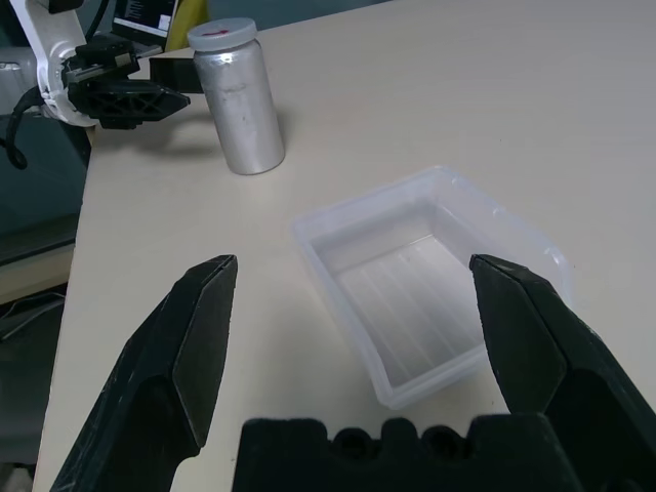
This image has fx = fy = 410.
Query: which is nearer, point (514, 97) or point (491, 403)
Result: point (491, 403)
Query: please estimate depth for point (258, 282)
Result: 23.5 centimetres
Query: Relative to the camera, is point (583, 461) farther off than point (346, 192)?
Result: no
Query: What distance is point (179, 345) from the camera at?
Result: 8.0 centimetres
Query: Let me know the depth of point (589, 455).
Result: 7.2 centimetres
